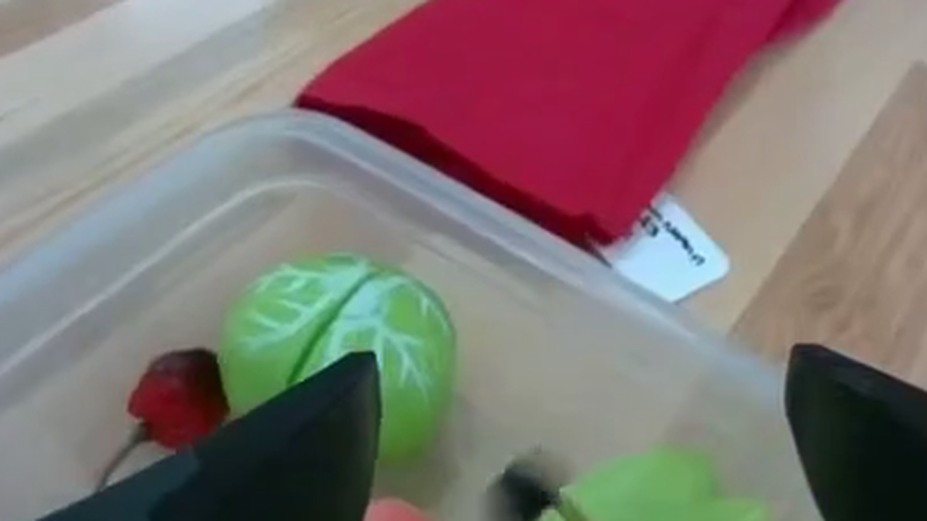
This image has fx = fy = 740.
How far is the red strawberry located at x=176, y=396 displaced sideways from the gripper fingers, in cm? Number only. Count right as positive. -8.6
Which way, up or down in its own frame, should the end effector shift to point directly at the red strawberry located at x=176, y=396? down
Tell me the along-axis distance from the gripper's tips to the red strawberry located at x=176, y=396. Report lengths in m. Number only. 0.049
